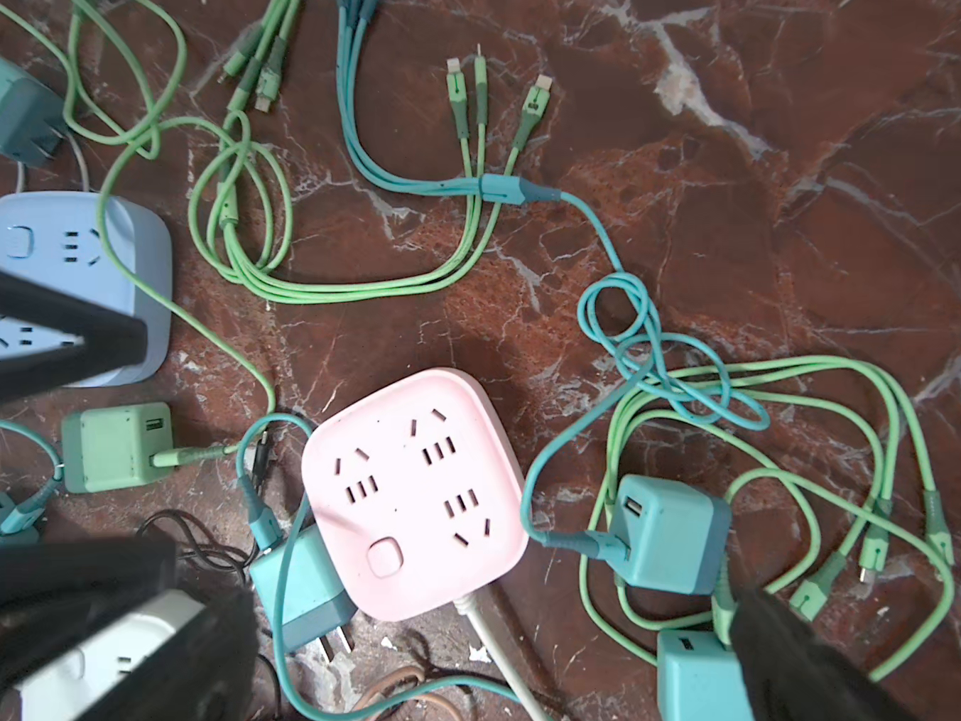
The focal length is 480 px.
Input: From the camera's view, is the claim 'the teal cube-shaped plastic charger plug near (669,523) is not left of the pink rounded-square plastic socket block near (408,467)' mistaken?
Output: no
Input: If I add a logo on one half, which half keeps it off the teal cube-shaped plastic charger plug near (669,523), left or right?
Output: left
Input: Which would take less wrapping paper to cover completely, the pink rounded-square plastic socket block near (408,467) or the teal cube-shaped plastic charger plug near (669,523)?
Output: the teal cube-shaped plastic charger plug
